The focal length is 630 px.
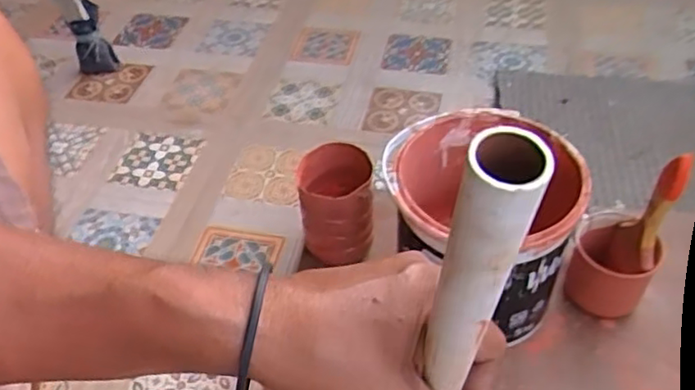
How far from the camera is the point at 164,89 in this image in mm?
1048

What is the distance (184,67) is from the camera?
1080 millimetres

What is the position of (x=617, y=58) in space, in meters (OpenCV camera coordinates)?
(0.449, -0.227, 1.044)

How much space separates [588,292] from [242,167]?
49.4cm

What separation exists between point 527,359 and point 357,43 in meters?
0.642

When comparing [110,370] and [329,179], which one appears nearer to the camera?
[110,370]

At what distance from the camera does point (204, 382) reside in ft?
2.178

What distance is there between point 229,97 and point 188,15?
0.955 feet

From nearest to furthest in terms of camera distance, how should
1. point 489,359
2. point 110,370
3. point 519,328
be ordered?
point 110,370, point 489,359, point 519,328

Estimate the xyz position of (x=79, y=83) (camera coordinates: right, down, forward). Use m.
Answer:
(-0.454, -0.190, 1.064)

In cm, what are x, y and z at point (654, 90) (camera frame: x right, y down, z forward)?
(48.5, -16.5, 99.3)

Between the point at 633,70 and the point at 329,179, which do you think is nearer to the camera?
the point at 329,179

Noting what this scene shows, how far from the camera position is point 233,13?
122.6 cm

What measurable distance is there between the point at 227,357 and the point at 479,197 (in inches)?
5.86

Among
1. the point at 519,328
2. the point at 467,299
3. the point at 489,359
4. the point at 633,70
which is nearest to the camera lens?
the point at 467,299

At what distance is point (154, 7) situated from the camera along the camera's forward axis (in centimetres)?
123.9

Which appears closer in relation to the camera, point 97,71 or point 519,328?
point 519,328

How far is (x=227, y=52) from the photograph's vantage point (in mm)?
1121

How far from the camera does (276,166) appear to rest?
90.5 cm

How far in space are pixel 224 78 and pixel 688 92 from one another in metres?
0.742

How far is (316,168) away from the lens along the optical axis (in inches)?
28.16

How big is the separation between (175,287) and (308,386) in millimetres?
68

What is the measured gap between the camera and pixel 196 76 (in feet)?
3.472
